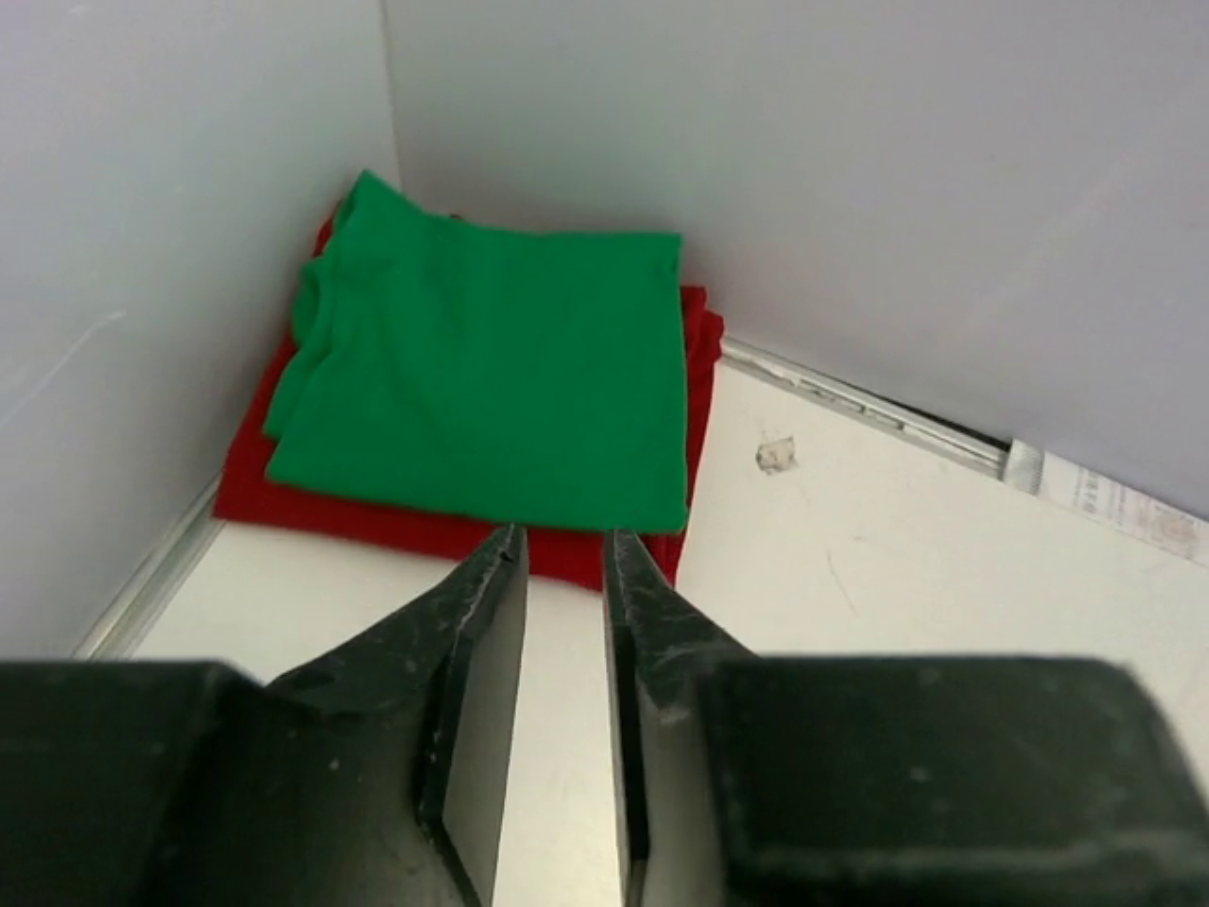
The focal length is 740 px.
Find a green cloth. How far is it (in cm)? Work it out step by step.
Location: (484, 373)
Opposite edges: (291, 322), (686, 401)
Apparent size = sqrt((686 - 291)^2 + (401 - 322)^2) = 403 px
Actual size ≈ 22.5 cm
Distance = focal length * actual size / apparent size = 740 * 22.5 / 403 = 41.3 cm
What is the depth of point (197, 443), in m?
0.416
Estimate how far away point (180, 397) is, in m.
0.387
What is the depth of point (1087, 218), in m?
0.363
